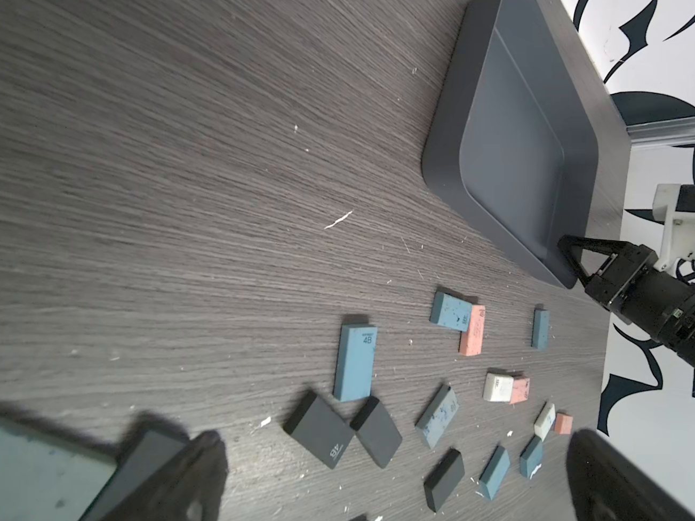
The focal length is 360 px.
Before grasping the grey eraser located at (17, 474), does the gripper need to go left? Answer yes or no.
yes
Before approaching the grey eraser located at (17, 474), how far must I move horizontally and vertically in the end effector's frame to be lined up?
13.0 cm to the left and 3.4 cm down
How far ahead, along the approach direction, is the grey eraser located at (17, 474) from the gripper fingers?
about 1.6 cm
